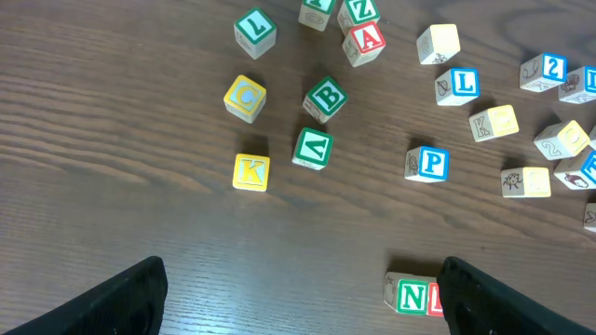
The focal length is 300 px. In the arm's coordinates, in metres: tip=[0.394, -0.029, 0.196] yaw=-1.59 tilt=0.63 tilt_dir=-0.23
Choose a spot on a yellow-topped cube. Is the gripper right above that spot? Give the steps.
Yellow-topped cube: pixel (251, 167)
Spot straight below the gripper: (267, 234)
Error right in the picture ≈ -0.017 m
Error up in the picture ≈ 0.061 m
Picture right, in the arm's axes = (cos(yaw), sin(yaw)) = (cos(-1.59), sin(-1.59)) = (-0.019, -1.000)
Picture up, in the arm's axes = (-sin(yaw), cos(yaw)) = (1.000, -0.019)
Move = error right · picture right + error up · picture up = -0.017 · (-0.019, -1.000) + 0.061 · (1.000, -0.019) = (0.061, 0.016) m
Target = tip + move = (0.394, -0.029) + (0.061, 0.016) = (0.455, -0.013) m
Distance to move = √(0.061² + 0.016²) = 0.063 m
Lined up (within 0.02 m)? 0.063 ≥ 0.02, so no
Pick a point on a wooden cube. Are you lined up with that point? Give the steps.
Wooden cube: pixel (438, 43)
Spot straight below the gripper: (267, 234)
Error right in the picture ≈ 0.168 m
Error up in the picture ≈ 0.195 m
Picture right, in the arm's axes = (cos(yaw), sin(yaw)) = (cos(-1.59), sin(-1.59)) = (-0.019, -1.000)
Picture up, in the arm's axes = (-sin(yaw), cos(yaw)) = (1.000, -0.019)
Move = error right · picture right + error up · picture up = 0.168 · (-0.019, -1.000) + 0.195 · (1.000, -0.019) = (0.192, -0.172) m
Target = tip + move = (0.394, -0.029) + (0.192, -0.172) = (0.586, -0.201) m
Distance to move = √(0.192² + (-0.172)²) = 0.258 m
Lined up (within 0.02 m)? 0.258 ≥ 0.02, so no
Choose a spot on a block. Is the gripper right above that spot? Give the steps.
Block: pixel (543, 73)
Spot straight below the gripper: (267, 234)
Error right in the picture ≈ 0.290 m
Error up in the picture ≈ 0.173 m
Picture right, in the arm's axes = (cos(yaw), sin(yaw)) = (cos(-1.59), sin(-1.59)) = (-0.019, -1.000)
Picture up, in the arm's axes = (-sin(yaw), cos(yaw)) = (1.000, -0.019)
Move = error right · picture right + error up · picture up = 0.290 · (-0.019, -1.000) + 0.173 · (1.000, -0.019) = (0.167, -0.293) m
Target = tip + move = (0.394, -0.029) + (0.167, -0.293) = (0.561, -0.322) m
Distance to move = √(0.167² + (-0.293)²) = 0.337 m
Lined up (within 0.02 m)? 0.337 ≥ 0.02, so no
